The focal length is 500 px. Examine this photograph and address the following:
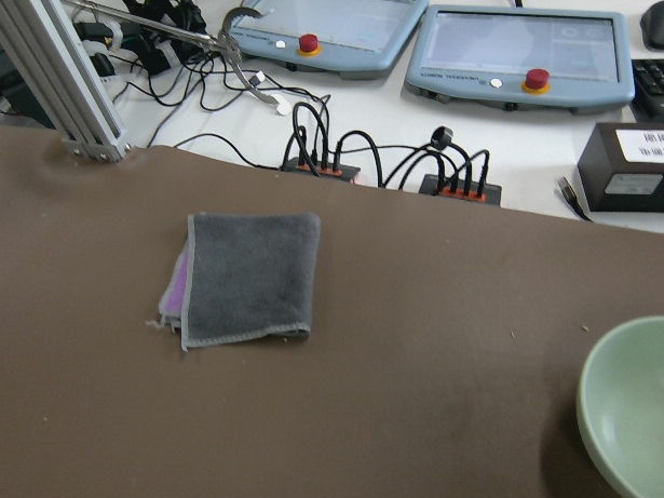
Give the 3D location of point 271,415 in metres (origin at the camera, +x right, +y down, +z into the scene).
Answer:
(-0.045, 0.124, 0.371)

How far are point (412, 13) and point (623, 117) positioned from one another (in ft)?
1.142

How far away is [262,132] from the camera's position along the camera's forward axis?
0.700 m

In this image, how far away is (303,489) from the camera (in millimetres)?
340

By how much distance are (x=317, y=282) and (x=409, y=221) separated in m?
0.105

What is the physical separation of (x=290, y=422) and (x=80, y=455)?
15.6cm

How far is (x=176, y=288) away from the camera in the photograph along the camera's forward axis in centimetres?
43.2

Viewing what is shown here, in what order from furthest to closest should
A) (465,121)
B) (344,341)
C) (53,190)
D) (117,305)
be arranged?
(465,121), (53,190), (117,305), (344,341)

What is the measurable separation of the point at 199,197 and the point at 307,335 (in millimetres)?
192

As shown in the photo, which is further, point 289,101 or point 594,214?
point 289,101

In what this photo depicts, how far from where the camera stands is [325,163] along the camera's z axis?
0.614m

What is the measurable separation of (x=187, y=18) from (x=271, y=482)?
2.359ft

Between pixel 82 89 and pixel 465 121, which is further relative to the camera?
pixel 465 121

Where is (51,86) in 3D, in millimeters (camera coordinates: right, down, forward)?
(-263, -152, 466)

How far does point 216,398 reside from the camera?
15.02 inches

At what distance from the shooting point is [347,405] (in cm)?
37.1

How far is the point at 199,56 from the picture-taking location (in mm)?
805

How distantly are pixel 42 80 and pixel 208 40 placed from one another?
335 mm

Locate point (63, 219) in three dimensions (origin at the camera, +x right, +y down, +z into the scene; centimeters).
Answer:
(-26.9, -2.9, 49.7)

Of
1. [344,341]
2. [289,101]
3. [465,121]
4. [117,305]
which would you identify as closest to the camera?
[344,341]

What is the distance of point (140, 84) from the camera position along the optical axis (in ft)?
2.587

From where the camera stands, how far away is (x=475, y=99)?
697 millimetres

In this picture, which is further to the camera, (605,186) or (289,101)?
(289,101)
